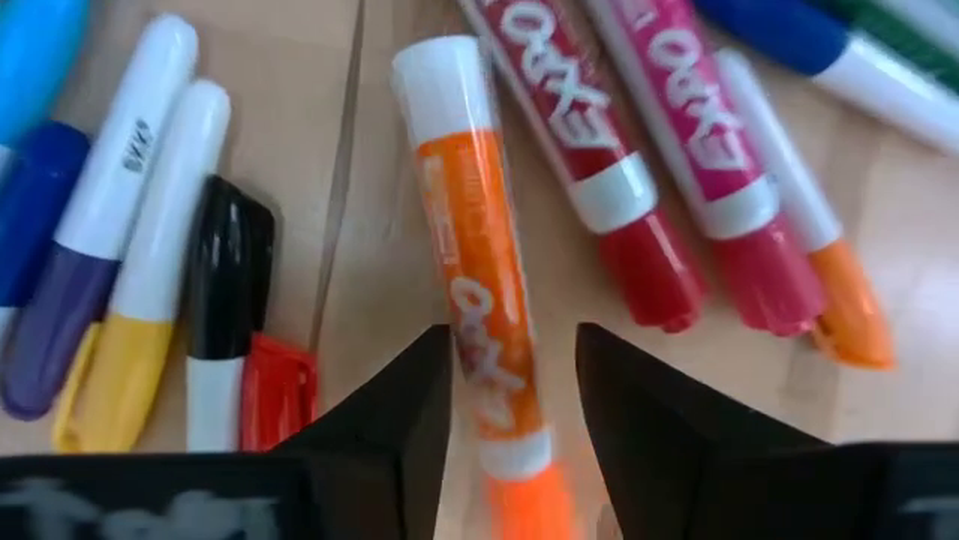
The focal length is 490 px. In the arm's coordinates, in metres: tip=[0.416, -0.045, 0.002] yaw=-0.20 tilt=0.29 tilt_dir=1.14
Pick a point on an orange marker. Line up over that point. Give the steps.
Orange marker: pixel (475, 300)
Spot straight below the gripper: (523, 352)
Error right in the image ≈ -0.012 m
Error up in the image ≈ 0.013 m
Image right, in the arm's axes = (cos(yaw), sin(yaw)) = (cos(-0.20), sin(-0.20)) = (0.980, -0.199)
Image up, in the arm's axes = (-sin(yaw), cos(yaw)) = (0.199, 0.980)
Move = error right × image right + error up × image up = -0.012 × (0.980, -0.199) + 0.013 × (0.199, 0.980) = (-0.009, 0.015) m
Goal = tip + move = (0.416, -0.045) + (-0.009, 0.015) = (0.407, -0.030) m
Length of the move = √((-0.009)² + 0.015²) = 0.017 m
Lined up before moving (within 0.02 m)? 0.017 < 0.02, so yes
